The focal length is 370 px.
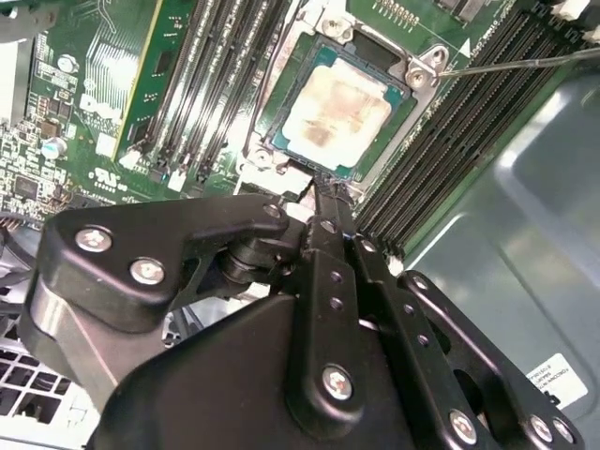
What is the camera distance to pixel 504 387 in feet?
0.290

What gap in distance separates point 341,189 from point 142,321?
112 mm

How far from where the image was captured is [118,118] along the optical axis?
18.3cm

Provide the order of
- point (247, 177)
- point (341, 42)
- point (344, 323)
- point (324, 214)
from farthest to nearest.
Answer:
point (247, 177), point (341, 42), point (324, 214), point (344, 323)

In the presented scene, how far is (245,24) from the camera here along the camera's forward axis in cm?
16.0

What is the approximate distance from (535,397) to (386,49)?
145mm

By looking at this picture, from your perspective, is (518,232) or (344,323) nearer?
(344,323)

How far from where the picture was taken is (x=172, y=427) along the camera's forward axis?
0.050 meters

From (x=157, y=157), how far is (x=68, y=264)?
0.429ft

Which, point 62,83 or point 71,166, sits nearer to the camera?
point 62,83

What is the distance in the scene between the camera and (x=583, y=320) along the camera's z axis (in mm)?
134

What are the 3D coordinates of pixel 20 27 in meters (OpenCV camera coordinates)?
(-0.092, -0.065, 0.121)

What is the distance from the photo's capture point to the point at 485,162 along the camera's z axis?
7.97 inches

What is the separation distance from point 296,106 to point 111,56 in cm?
8.7

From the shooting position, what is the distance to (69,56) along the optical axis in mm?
166

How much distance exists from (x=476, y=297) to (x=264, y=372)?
150 millimetres

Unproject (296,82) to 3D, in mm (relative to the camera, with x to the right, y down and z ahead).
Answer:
(-1, -66, 174)

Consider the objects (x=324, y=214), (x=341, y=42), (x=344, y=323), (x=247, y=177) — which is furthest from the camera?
(x=247, y=177)

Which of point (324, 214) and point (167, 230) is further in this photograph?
point (324, 214)

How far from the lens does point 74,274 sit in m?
0.064

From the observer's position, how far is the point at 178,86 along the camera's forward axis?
17.2 centimetres

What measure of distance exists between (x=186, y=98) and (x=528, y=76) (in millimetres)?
163

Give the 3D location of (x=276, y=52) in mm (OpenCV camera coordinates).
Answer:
(-10, -77, 167)
